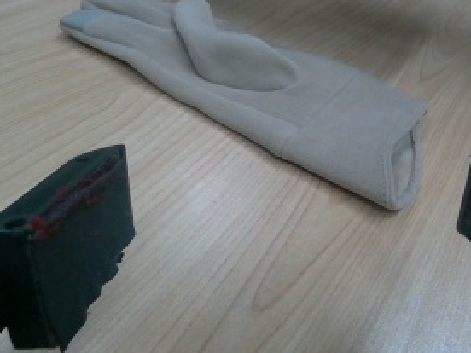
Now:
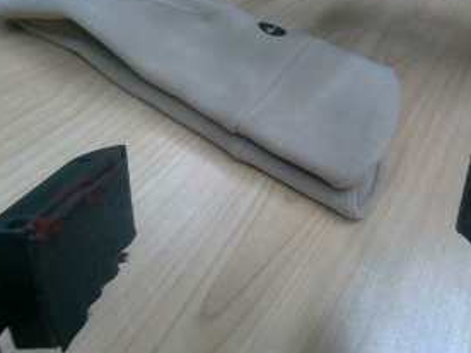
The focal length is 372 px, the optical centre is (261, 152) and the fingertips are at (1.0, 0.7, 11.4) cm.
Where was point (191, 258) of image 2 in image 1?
[243, 251]
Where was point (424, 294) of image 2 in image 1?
out of view
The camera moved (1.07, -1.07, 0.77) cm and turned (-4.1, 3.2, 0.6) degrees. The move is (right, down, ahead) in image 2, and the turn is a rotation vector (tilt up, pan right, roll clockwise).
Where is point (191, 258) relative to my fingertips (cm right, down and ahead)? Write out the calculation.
Match in image 1: (243, 251)
Lens distortion: small
Without the rotation = (243, 251) rotated by (4.1, -3.2, -0.6) degrees = (223, 224)
Shift in y = 224 - 258 = -34 px
Pixels from centre = 224 - 152 = 72 px
Depth = (focal length * move down - pixels from centre * move ahead) / shift = (372 * (-1.07) - 72 * 0.77) / (-34) = (-398.04 - 55.44) / (-34) = -453.48 / (-34) = 13.3 cm
Right of the camera = (x - centre x) * depth / focal length = (191 - 261) * 13.3 / 372 = -2.5 cm
Down from the camera = (y - centre y) * depth / focal length = (258 - 152) * 13.3 / 372 = 3.8 cm
From the fingertips = (right, down, depth) - fingertips = (-2.5, 3.8, 13.3) - (1.0, 0.7, 11.4) = (-3.5, 3.1, 1.9) cm
Between the fingers? no
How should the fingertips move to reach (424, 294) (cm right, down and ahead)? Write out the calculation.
Match in image 1: out of view, so can't triangulate
Depth: about 13.7 cm
Right of the camera = (x - centre x) * depth / focal length = (424 - 261) * 13.7 / 372 = 6.0 cm
Down from the camera = (y - centre y) * depth / focal length = (294 - 152) * 13.7 / 372 = 5.2 cm
From the fingertips = (right, down, depth) - fingertips = (6.0, 5.2, 13.7) - (1.0, 0.7, 11.4) = (5.0, 4.5, 2.3) cm
Between the fingers? no
